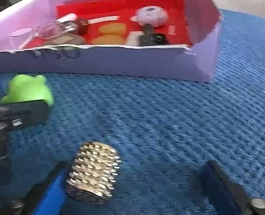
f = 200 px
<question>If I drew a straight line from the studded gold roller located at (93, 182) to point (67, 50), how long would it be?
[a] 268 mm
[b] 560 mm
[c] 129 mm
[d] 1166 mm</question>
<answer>[c]</answer>
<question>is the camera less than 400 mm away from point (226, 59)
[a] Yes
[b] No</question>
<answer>[a]</answer>
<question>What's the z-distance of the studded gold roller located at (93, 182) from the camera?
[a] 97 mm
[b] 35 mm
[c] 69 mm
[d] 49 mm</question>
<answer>[a]</answer>
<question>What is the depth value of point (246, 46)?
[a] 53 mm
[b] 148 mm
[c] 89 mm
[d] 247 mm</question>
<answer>[d]</answer>
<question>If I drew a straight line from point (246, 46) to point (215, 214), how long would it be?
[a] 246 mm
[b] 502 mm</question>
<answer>[a]</answer>
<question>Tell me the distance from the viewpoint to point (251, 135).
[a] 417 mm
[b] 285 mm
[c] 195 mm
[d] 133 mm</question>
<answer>[d]</answer>
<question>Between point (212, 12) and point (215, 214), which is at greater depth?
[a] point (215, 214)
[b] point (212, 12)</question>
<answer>[b]</answer>
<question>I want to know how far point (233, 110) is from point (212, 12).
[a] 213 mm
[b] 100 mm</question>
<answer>[b]</answer>
